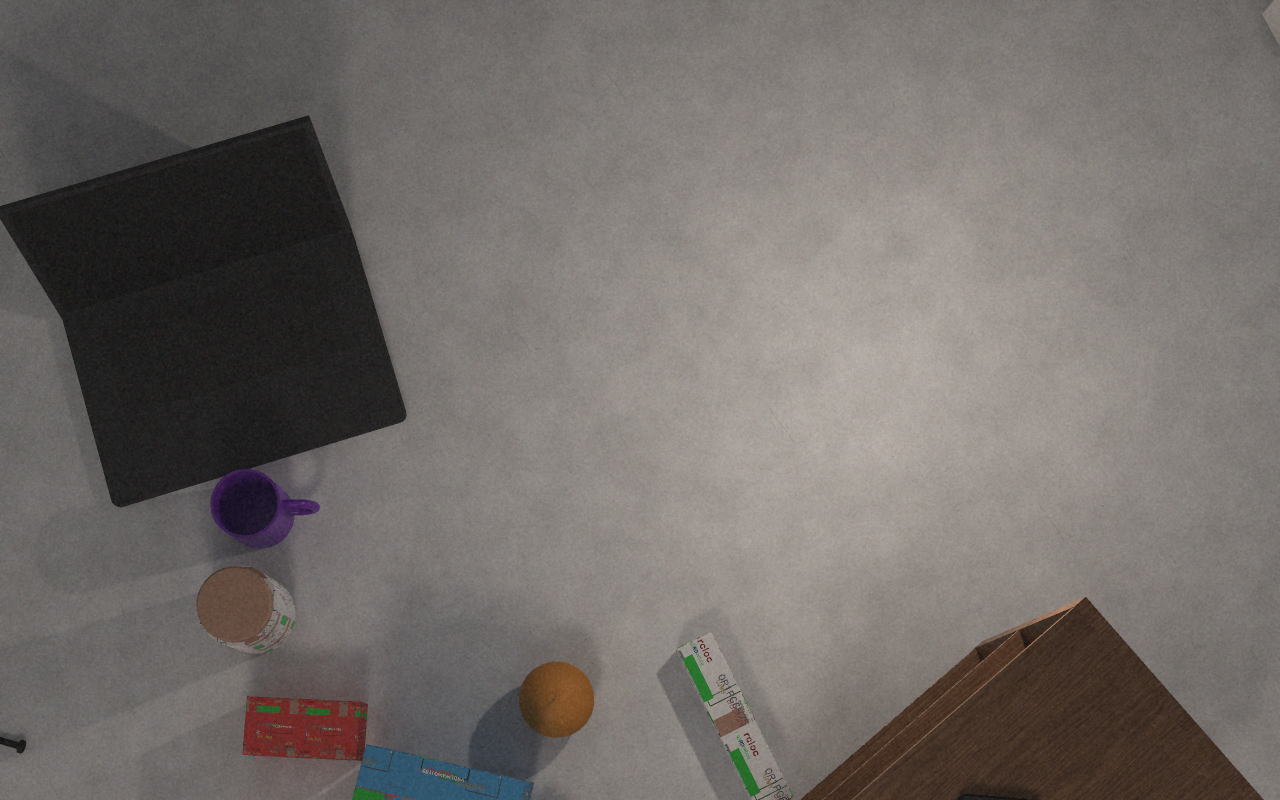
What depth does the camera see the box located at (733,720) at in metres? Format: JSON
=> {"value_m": 2.40}
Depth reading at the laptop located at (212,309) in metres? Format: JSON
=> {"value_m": 2.51}
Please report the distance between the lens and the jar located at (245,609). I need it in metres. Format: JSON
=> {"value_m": 2.31}
